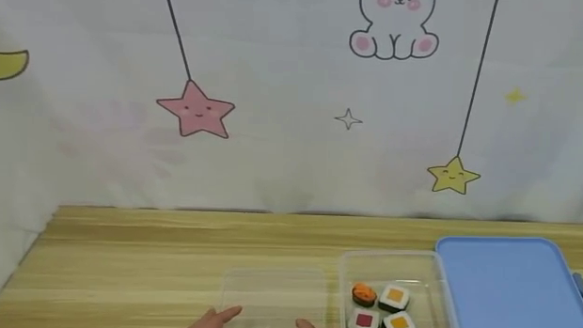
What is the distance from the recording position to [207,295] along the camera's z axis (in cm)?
66.5

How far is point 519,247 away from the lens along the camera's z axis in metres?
0.705

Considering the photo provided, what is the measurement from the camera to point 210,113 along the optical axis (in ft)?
2.384

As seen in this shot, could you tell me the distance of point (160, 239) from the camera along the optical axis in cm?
76.5

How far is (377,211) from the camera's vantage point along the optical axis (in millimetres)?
808

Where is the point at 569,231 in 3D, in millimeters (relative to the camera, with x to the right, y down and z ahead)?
(497, 128, 744)

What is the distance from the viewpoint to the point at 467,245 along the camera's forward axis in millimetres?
713

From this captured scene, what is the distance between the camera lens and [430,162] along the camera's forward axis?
0.729m

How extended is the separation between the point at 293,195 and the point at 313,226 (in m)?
0.067

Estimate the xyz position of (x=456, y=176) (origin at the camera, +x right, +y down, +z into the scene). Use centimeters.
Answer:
(27.3, 2.0, 73.7)

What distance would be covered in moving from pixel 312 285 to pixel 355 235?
0.135 m

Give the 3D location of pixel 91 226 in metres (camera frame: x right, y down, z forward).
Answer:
(-0.305, 0.114, 0.799)

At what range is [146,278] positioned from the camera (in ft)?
2.279

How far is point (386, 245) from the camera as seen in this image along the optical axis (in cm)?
72.4
